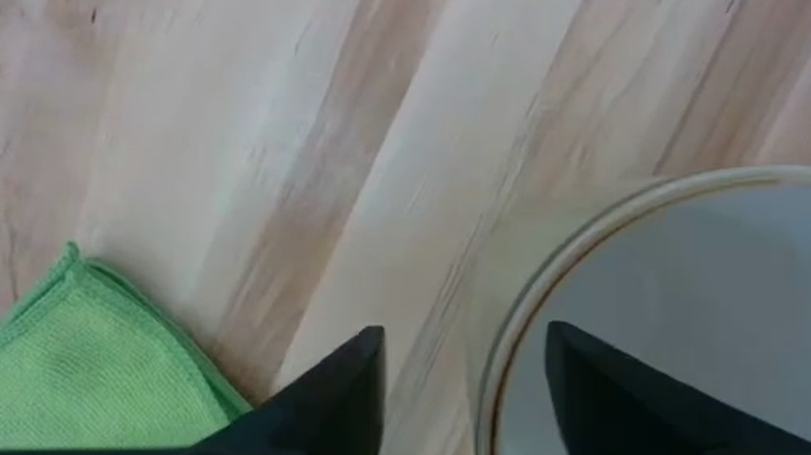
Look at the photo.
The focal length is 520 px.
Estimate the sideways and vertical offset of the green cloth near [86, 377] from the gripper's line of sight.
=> That's 132 millimeters left and 52 millimeters down.
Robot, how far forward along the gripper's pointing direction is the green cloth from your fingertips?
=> About 67 millimeters.
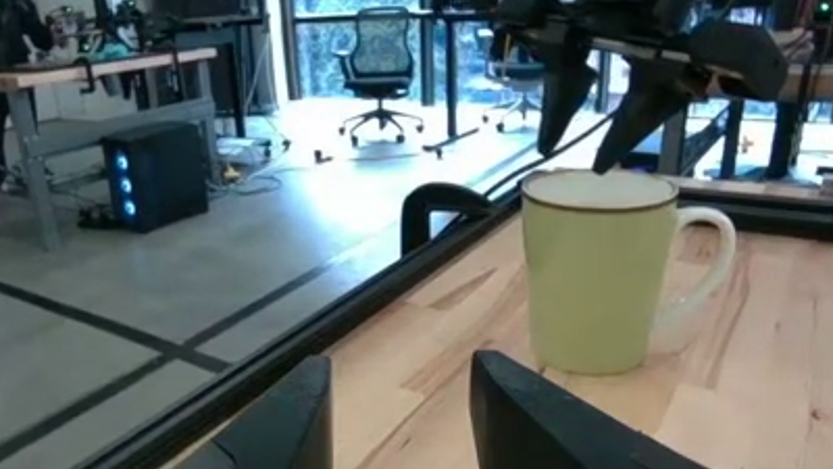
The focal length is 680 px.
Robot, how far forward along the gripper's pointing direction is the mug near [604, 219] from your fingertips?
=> About 283 millimeters.
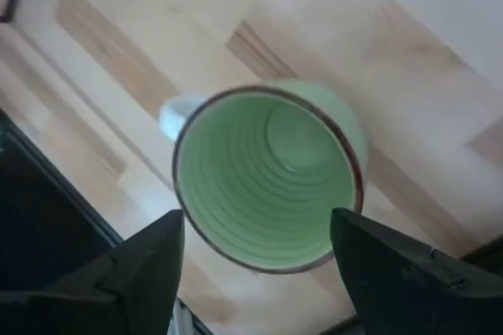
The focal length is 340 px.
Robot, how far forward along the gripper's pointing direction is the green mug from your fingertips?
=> About 97 millimeters.
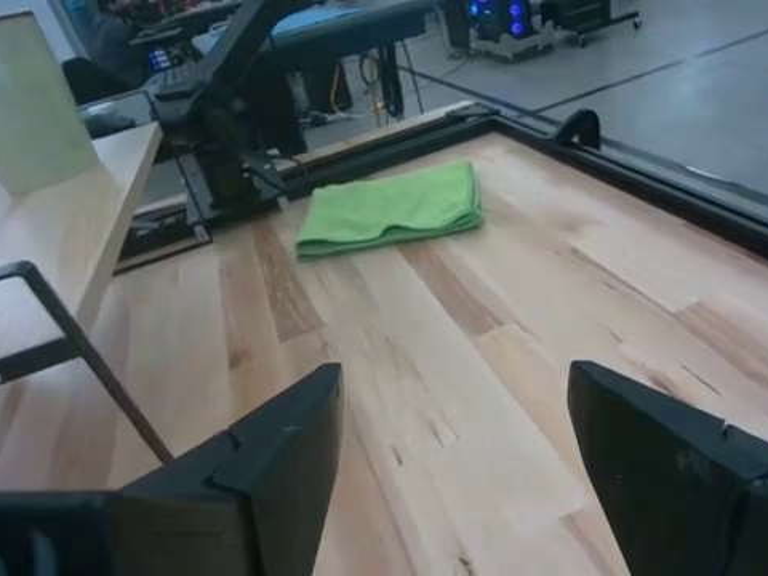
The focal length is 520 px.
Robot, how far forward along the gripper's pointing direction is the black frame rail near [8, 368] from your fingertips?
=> About 90 millimeters.
